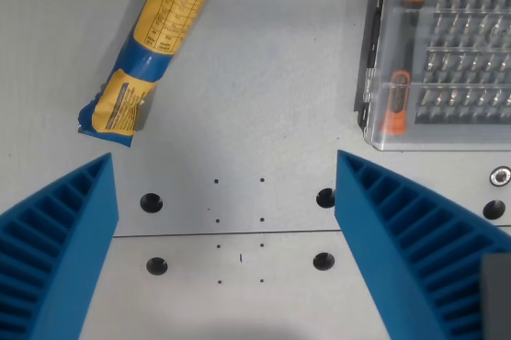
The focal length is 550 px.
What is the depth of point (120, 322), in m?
0.500
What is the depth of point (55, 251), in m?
0.119
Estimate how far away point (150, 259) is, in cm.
47.2
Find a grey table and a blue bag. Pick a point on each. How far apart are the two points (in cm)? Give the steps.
Grey table: pixel (265, 82), depth: about 40.5 cm
Blue bag: pixel (155, 39), depth: about 35.3 cm
Offset in the image plane: about 7.5 cm
Depth offset = 40.5 - 35.3 = 5.2 cm
Straight-line distance = sqrt(offset in the image plane^2 + depth offset^2) = sqrt(7.5^2 + 5.2^2) = 9.1 cm
